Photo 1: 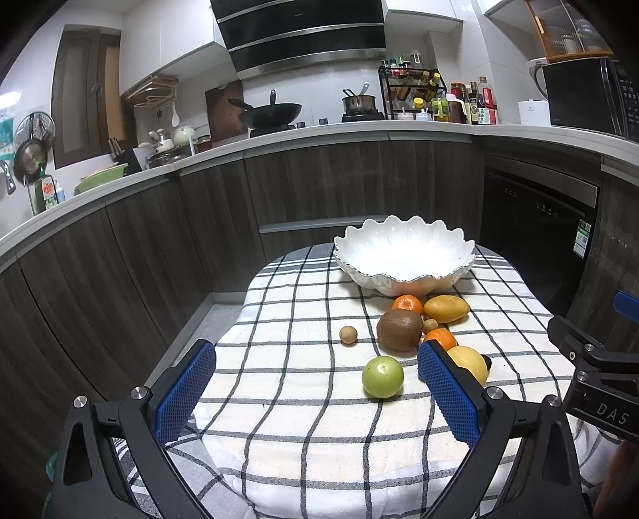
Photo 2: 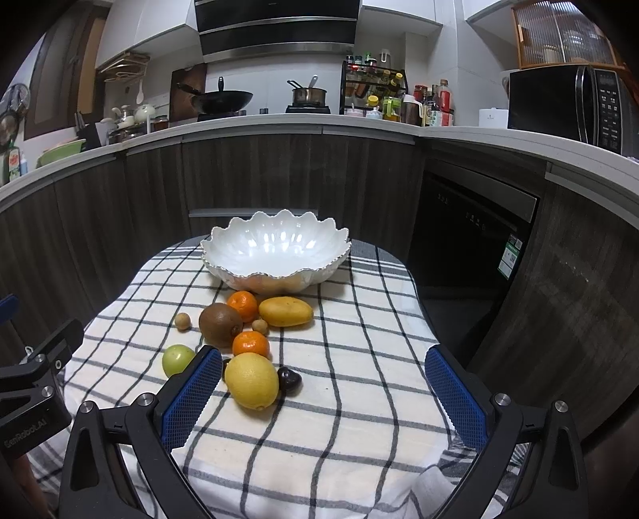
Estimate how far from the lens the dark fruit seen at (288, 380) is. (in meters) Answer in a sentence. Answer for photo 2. I'd say 0.245 metres.
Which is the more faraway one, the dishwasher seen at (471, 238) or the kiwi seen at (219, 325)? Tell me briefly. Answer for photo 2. The dishwasher, by depth.
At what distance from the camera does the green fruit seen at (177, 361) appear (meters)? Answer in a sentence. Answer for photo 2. Its depth is about 0.225 metres.
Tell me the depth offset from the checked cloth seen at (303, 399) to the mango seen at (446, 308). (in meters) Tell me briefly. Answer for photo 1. Estimated 0.062 metres.
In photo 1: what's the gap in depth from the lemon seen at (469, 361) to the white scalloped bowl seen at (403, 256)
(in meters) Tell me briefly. Something like 0.320 metres.
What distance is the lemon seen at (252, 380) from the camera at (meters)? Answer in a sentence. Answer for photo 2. That's 0.211 metres.
